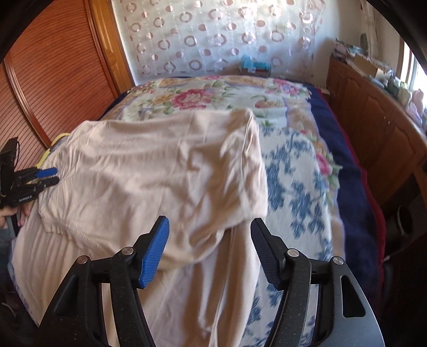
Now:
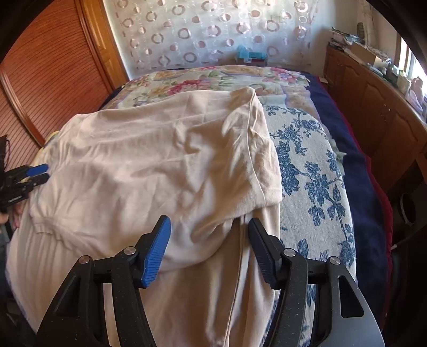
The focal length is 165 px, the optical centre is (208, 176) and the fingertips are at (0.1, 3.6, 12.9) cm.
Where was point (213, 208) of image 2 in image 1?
[209, 219]
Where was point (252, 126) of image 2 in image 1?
[247, 148]
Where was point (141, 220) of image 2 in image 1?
[148, 227]
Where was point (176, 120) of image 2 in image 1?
[180, 138]
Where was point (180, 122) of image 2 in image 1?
[183, 141]
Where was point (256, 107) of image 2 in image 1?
[252, 131]
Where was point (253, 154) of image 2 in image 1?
[245, 175]
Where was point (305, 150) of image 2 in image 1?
[294, 170]
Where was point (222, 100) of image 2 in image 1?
[222, 121]
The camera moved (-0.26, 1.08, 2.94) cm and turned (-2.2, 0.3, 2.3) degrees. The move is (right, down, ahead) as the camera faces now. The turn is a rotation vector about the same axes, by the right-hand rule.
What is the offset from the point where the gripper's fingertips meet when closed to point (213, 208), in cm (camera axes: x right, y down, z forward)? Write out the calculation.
In image 1: (209, 219)
Lens distortion: small
Without the rotation = (209, 219) rotated by (2.2, -0.3, -2.3) degrees = (210, 212)
Shift in y = 212 - 208 = 4 px, too small to triangulate
Estimated depth ≈ 12.8 cm
Right of the camera = (x - centre x) * depth / focal length = (213 - 208) * 12.8 / 165 = 0.4 cm
Down from the camera = (y - centre y) * depth / focal length = (208 - 176) * 12.8 / 165 = 2.5 cm
From the fingertips = (right, down, depth) - fingertips = (0.4, 2.5, 12.8) - (0.1, 3.6, 12.9) = (0.3, -1.1, -0.1) cm
Between the fingers? maybe
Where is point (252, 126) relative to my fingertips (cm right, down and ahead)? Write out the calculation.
In image 1: (247, 148)
Lens distortion: too large to triangulate
Estimated depth ≈ 16.7 cm
Right of the camera ≈ 4.7 cm
Down from the camera ≈ -5.4 cm
From the fingertips = (right, down, depth) - fingertips = (4.7, -5.4, 16.7) - (0.1, 3.6, 12.9) = (4.6, -9.0, 3.8) cm
Between the fingers? no
